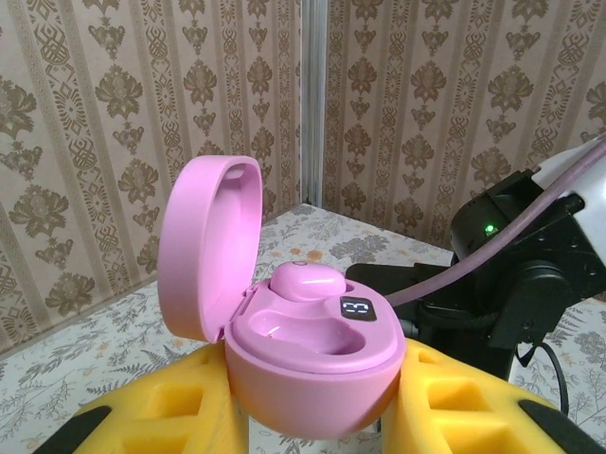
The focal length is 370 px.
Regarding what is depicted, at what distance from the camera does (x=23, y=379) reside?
0.438 meters

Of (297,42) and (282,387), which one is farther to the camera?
(297,42)

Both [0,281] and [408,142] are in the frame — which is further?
[408,142]

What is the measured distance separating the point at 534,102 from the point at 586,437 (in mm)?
674

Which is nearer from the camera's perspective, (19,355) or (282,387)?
(282,387)

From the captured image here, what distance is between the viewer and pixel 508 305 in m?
0.200

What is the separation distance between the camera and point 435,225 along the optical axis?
2.565 ft

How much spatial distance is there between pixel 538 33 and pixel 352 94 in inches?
13.54

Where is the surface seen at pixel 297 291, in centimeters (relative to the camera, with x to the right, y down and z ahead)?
(-0.2, 1.7, 9.6)

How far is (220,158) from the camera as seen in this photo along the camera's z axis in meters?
0.075

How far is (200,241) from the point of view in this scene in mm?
61

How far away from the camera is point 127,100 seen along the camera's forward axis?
0.535 metres

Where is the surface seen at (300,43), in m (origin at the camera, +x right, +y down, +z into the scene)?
(-0.012, -0.393, 0.781)

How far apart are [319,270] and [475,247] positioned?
0.153 meters

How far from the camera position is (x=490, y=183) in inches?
26.69

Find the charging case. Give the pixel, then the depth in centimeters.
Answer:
(313, 364), 6.4 centimeters

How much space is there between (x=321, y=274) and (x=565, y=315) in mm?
601

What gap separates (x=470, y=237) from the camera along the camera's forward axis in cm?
23.1
